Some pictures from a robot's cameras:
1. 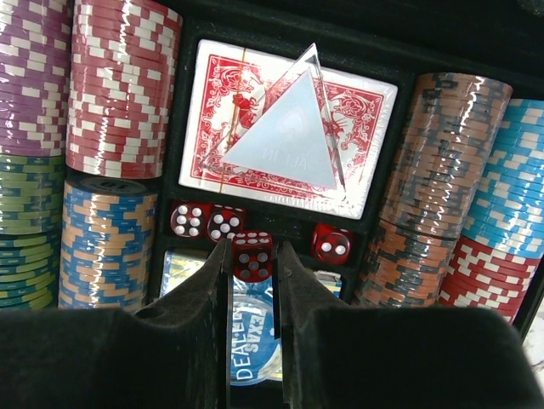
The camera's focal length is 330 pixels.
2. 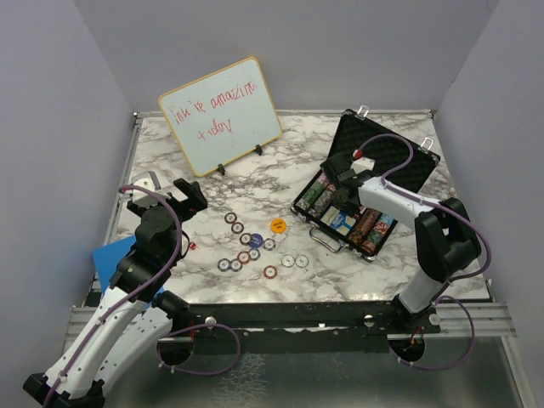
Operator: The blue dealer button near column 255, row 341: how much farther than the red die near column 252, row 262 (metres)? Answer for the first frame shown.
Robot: 0.033 metres
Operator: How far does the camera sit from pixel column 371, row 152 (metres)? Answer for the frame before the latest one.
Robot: 0.158 metres
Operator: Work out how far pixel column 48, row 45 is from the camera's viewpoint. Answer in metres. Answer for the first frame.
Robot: 0.127 metres
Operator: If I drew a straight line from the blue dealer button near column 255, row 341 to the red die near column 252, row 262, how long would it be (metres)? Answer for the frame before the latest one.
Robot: 0.057 metres
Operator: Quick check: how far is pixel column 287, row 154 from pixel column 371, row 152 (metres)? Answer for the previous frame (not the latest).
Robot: 0.042 metres
